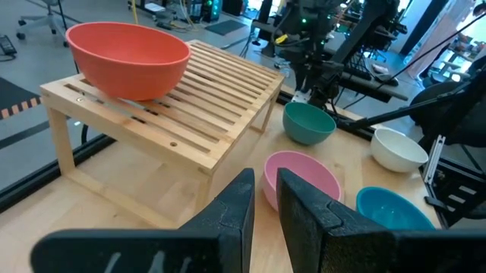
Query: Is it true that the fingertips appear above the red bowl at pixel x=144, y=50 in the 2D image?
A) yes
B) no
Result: B
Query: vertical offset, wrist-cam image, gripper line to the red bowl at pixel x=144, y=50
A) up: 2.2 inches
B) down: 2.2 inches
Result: A
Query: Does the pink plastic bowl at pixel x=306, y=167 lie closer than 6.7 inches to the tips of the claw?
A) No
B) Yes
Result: A
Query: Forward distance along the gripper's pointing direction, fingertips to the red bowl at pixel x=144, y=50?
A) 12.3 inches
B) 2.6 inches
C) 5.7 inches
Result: A
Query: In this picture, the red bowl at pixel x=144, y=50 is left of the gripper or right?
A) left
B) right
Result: A
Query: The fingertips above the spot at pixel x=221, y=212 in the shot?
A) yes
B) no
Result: A
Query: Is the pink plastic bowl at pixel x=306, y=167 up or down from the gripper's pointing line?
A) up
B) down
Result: B
